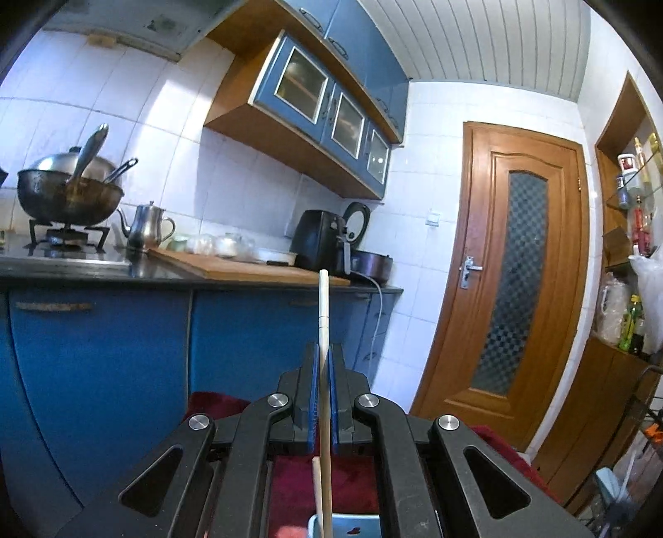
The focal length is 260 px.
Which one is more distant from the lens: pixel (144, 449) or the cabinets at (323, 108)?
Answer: Between pixel (144, 449) and the cabinets at (323, 108), the object deeper in the scene is the cabinets at (323, 108).
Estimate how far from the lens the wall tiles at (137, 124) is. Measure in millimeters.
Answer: From where the picture was taken, the wall tiles at (137, 124) is about 578 mm away.
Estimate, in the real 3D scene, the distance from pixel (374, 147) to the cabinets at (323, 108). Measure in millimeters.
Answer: Straight-line distance, pixel (374, 147) to the cabinets at (323, 108): 521 mm.
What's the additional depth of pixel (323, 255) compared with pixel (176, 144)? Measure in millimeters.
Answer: Behind pixel (176, 144), at a greater camera distance, sits pixel (323, 255), by 389 mm.
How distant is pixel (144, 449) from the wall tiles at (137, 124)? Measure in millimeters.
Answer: The direct distance between the wall tiles at (137, 124) and pixel (144, 449) works out to 981 mm.
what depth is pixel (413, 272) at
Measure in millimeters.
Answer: Seen from the camera, pixel (413, 272) lies at a depth of 1455 mm.
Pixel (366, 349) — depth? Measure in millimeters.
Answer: From where the picture was taken, pixel (366, 349) is about 1281 mm away.
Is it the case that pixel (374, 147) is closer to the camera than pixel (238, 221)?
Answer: No
